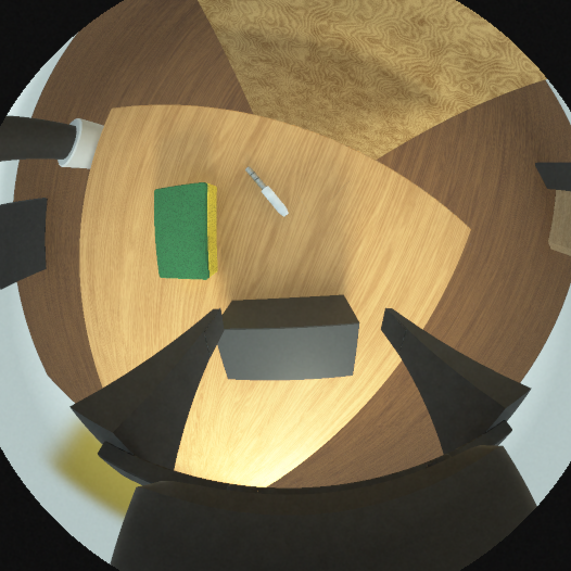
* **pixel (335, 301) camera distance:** 8.5 inches
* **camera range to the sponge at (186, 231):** 7.2 inches
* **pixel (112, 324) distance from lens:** 10.5 inches
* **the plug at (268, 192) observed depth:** 7.4 inches
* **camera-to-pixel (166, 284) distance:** 9.3 inches
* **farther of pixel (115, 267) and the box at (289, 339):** Pixel (115, 267)
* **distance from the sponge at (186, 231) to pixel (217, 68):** 55.0 inches
